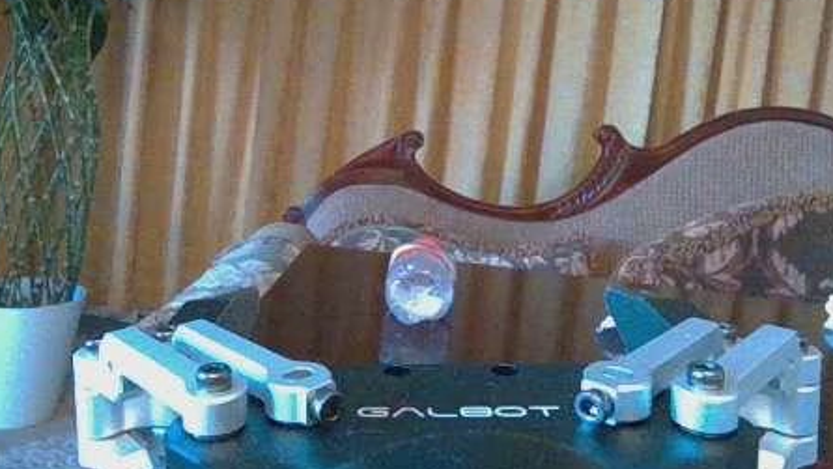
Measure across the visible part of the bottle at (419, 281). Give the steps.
Actual size ~ 6.6 cm
Edge pixels: (387, 281), (454, 281)
Size in the image = 454 - 387 = 67 px
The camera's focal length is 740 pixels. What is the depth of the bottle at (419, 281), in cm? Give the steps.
Distance = focal length * actual size / size in the image = 740 * 6.6 / 67 = 72.9 cm
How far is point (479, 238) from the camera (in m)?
1.981
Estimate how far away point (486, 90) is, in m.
2.650
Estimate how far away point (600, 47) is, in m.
2.626
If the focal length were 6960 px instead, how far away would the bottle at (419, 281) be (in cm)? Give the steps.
Distance = focal length * actual size / size in the image = 6960 * 6.6 / 67 = 685.6 cm
